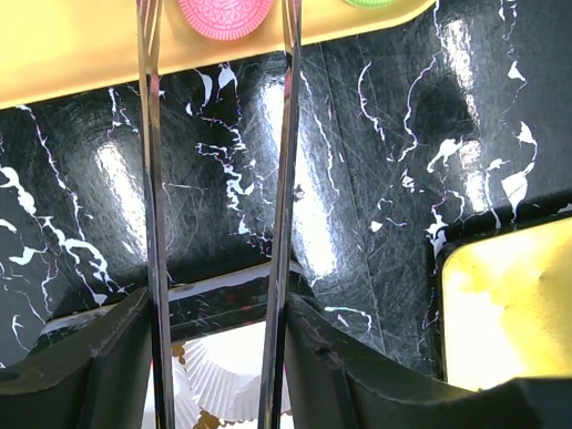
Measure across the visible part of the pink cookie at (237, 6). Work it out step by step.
Physical span ≈ 4.1 cm
Endpoints: (181, 6), (269, 6)
Span in pixels = 269 - 181 = 88 px
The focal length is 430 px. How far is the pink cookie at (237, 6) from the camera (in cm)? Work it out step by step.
Distance = focal length × physical span / span in pixels = 430 × 4.1 / 88 = 20.0 cm
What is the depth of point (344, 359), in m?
0.09
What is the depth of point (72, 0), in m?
0.20
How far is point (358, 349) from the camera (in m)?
0.09
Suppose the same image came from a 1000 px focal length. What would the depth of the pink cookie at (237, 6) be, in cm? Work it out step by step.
Distance = focal length × physical span / span in pixels = 1000 × 4.1 / 88 = 46.6 cm
